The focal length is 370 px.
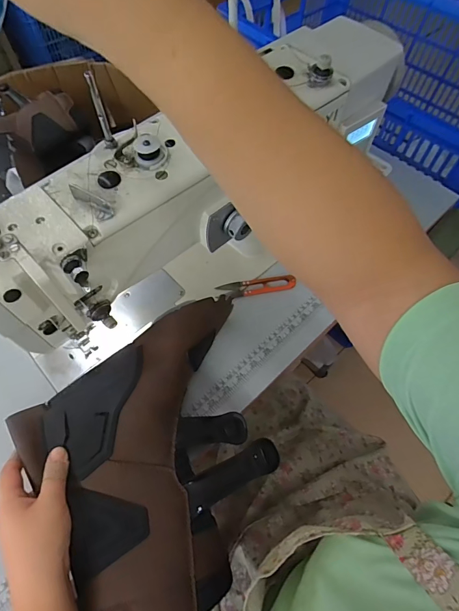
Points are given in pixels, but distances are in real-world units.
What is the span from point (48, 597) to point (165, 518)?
11.1 cm

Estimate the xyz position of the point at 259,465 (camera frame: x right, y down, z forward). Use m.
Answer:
(0.032, 0.175, 0.405)

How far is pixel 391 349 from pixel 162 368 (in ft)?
0.80

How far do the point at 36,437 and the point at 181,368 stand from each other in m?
0.17

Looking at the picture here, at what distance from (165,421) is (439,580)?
26.1 cm

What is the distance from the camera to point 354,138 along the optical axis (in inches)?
19.46

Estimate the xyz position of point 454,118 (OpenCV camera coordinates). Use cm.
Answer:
(58.7, -48.7, 97.2)

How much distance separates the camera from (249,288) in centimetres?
54.9

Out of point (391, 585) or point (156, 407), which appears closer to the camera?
point (391, 585)

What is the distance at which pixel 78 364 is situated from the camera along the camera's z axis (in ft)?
1.63

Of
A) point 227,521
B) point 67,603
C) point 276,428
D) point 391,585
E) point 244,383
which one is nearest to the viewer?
point 391,585

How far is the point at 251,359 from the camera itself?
0.50 metres

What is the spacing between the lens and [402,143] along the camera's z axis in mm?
706

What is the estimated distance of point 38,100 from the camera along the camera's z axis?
0.83 meters

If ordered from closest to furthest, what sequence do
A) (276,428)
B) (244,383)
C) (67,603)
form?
(67,603), (244,383), (276,428)

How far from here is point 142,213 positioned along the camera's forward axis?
335 millimetres

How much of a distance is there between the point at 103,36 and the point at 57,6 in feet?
0.06

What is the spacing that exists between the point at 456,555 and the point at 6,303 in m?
0.35

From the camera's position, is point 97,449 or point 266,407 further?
point 266,407

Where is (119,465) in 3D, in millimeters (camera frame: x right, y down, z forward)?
(-112, 163, 374)

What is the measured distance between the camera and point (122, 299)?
0.55m

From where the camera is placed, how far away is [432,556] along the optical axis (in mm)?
230
